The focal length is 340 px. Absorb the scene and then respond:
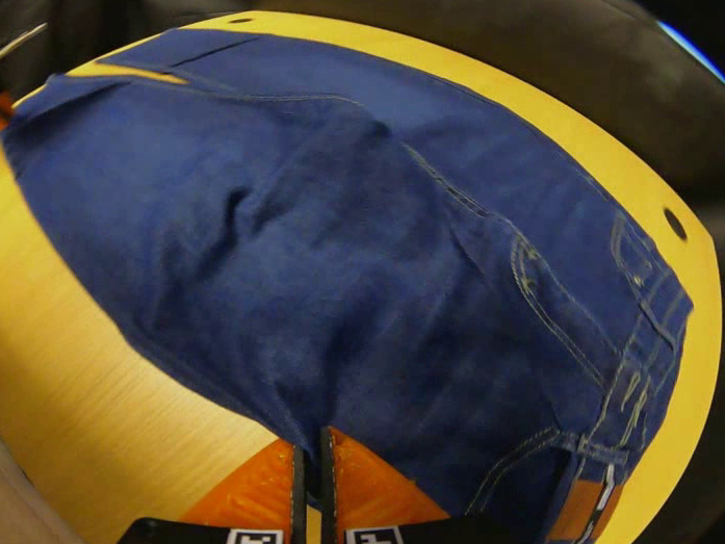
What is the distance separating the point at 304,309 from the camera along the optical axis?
0.15m

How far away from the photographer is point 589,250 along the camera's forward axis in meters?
0.20

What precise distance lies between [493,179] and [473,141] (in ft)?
0.15

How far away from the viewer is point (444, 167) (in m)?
0.22

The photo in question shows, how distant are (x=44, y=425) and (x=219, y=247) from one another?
0.18 meters

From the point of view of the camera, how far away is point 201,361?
0.470 ft

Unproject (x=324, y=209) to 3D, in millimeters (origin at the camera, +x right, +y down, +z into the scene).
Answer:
(-21, -39, 183)

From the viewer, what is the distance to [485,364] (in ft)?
0.51

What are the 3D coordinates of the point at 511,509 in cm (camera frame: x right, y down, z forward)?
(8.6, 13.5, 12.1)

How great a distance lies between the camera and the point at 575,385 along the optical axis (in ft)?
0.50

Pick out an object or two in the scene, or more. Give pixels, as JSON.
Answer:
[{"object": "waist", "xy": [633, 377]}]

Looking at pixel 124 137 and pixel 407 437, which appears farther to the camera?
pixel 124 137

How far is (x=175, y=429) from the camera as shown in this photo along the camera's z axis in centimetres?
13.2

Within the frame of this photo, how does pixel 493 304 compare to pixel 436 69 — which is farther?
pixel 436 69

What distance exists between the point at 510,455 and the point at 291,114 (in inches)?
11.20

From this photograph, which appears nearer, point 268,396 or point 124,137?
point 268,396

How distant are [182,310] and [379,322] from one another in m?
0.10

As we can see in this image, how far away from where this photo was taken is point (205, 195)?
0.591 ft
